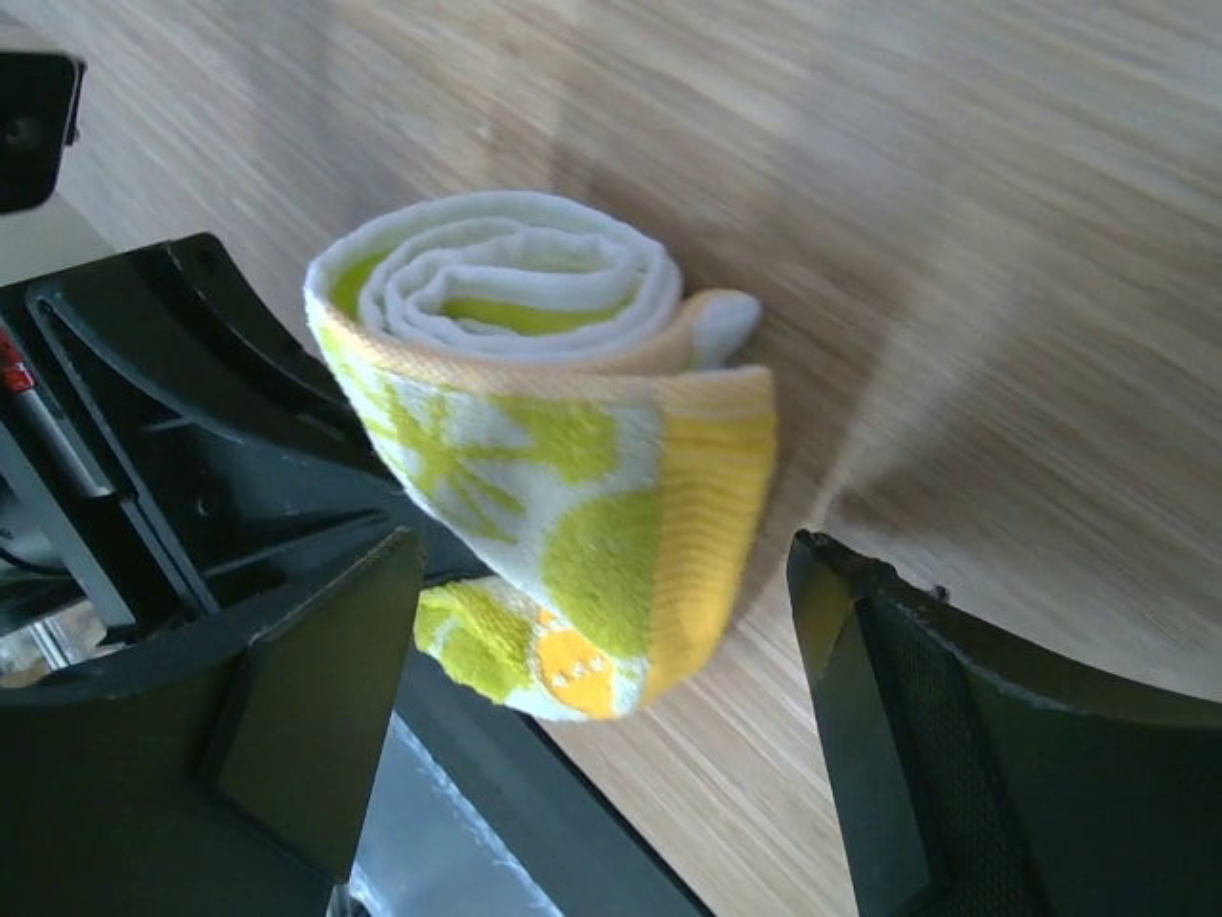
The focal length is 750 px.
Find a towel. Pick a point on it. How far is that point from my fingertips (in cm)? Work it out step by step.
Where the fingertips would meet: at (599, 548), depth ≈ 14.9 cm
Towel: at (520, 354), depth ≈ 12.8 cm
Ahead = object depth - fingertip depth = 12.8 - 14.9 = -2.1 cm
Right of the fingertips ≈ -1.3 cm
Down from the fingertips ≈ -3.6 cm
Straight-line distance = √(ahead² + right² + down²) = √((-2.1)² + (-1.3)² + (-3.6)²) = 4.4 cm
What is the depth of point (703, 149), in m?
0.138
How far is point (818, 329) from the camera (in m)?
0.137
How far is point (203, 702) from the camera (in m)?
0.074
